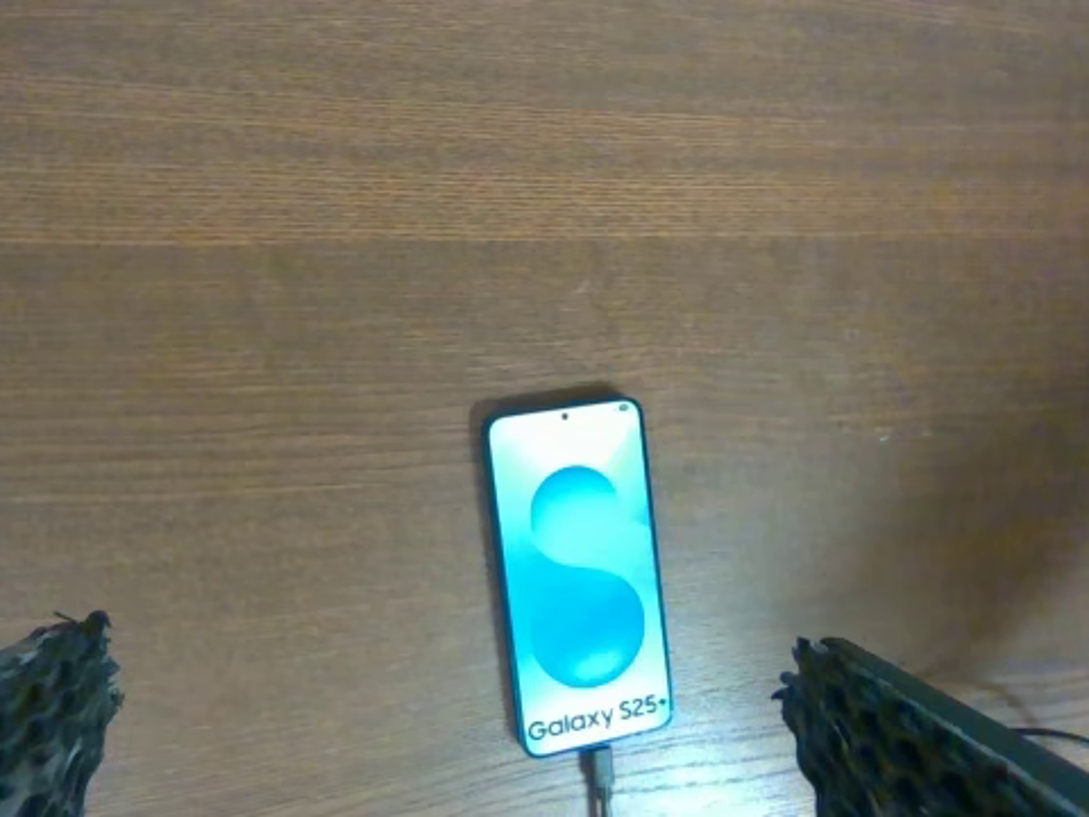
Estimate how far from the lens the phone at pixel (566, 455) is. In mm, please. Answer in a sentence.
The phone at pixel (566, 455) sits 330 mm from the camera.

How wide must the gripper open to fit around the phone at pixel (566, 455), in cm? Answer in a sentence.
The phone at pixel (566, 455) measures 7.4 cm across.

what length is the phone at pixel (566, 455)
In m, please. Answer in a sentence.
Physically, the phone at pixel (566, 455) is about 0.154 m in length.

